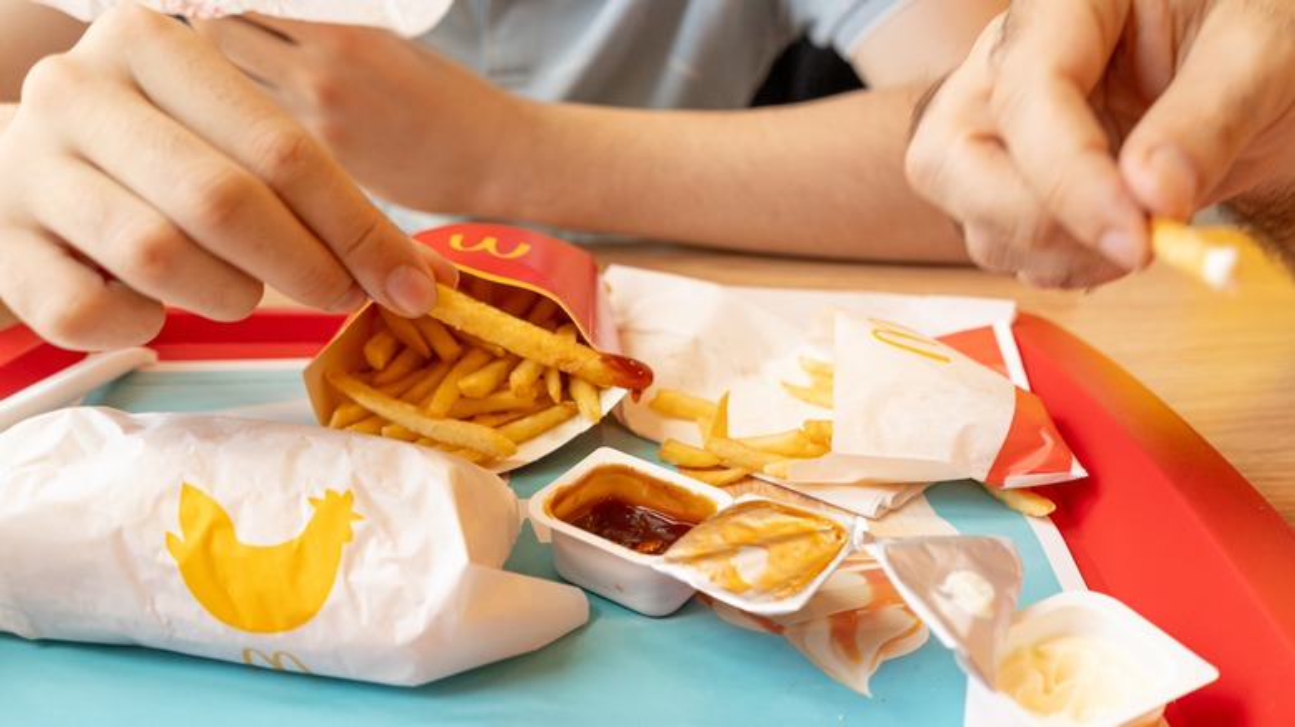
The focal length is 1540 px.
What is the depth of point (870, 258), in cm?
69.0
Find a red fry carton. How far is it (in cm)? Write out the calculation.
Location: (430, 369)
Edges: (311, 402), (610, 306)
Span in pixels = √((610 - 311)² + (402 - 306)²) = 314 px
Real span ≈ 11.0 cm
Depth = focal length · real span / span in pixels = 1540 · 11.0 / 314 = 53.9 cm
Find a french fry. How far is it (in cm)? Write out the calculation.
Location: (538, 342)
Edges: (437, 302), (648, 385)
Span in pixels = √((648 - 437)² + (385 - 302)²) = 227 px
Real span ≈ 7.5 cm
Depth = focal length · real span / span in pixels = 1540 · 7.5 / 227 = 50.9 cm
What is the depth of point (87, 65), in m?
0.437
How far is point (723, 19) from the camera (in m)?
0.745
